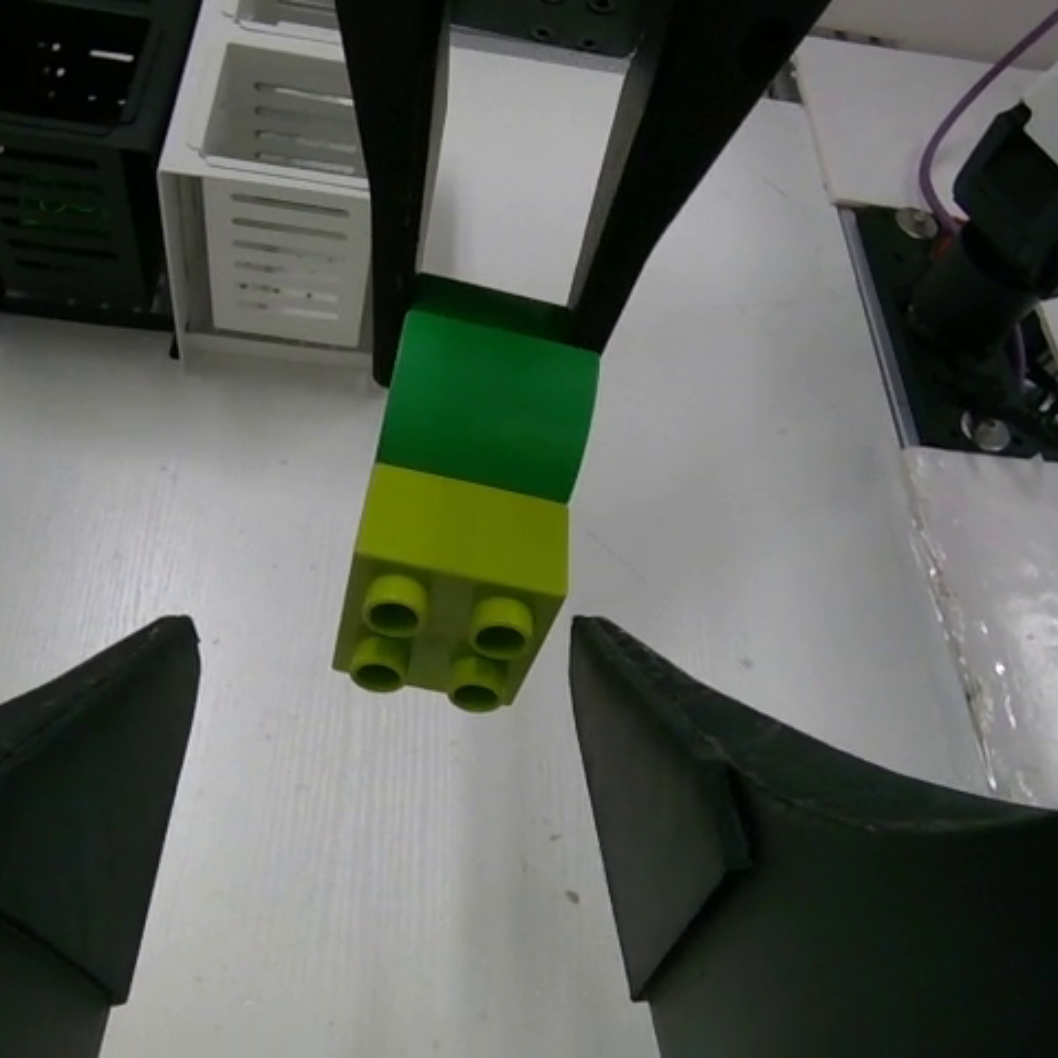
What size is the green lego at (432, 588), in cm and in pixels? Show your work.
True span: about 3.0 cm
Opposite edges: (350, 571), (555, 614)
Span in pixels = sqrt((555 - 350)^2 + (614 - 571)^2) = 209 px
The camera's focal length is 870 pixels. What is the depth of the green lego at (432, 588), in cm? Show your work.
Distance = focal length * true span / span in pixels = 870 * 3.0 / 209 = 12.5 cm
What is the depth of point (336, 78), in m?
0.393
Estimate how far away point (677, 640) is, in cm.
42.2
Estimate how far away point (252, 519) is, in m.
0.420
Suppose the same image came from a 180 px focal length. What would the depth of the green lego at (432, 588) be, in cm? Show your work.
Distance = focal length * true span / span in pixels = 180 * 3.0 / 209 = 2.6 cm
